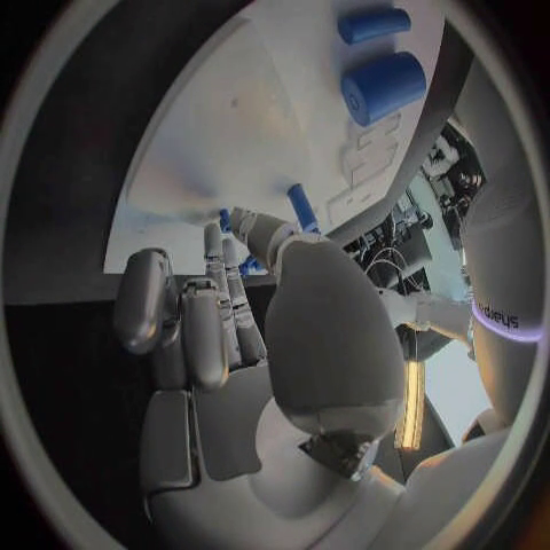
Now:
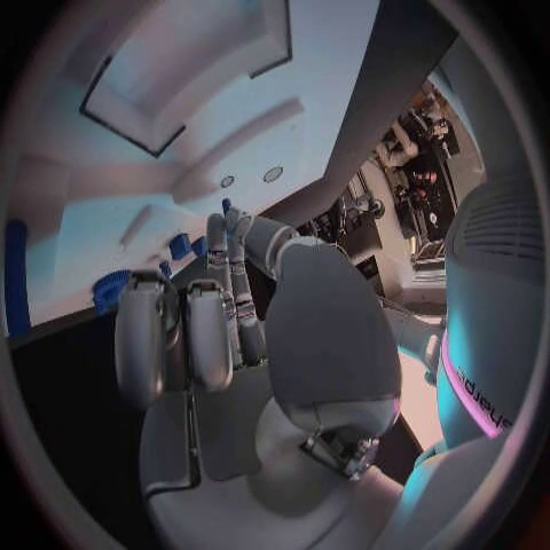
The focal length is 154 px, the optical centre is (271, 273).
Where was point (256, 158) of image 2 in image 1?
[362, 192]
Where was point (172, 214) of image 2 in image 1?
[321, 215]
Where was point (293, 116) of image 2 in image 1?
[380, 173]
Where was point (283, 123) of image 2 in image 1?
[376, 177]
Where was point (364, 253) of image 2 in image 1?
[415, 266]
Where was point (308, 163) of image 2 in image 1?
[379, 191]
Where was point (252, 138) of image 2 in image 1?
[365, 184]
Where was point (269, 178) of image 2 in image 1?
[362, 201]
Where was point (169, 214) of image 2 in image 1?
[320, 215]
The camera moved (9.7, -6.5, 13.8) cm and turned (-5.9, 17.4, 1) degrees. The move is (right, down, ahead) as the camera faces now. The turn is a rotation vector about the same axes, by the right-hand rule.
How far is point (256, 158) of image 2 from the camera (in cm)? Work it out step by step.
Same point in image 1: (362, 192)
Lens distortion: too large to triangulate
Depth by eye ≈ 11.5 cm
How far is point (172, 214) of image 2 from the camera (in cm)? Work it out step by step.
Same point in image 1: (321, 215)
Lens distortion: too large to triangulate
Depth by eye ≈ 11.8 cm
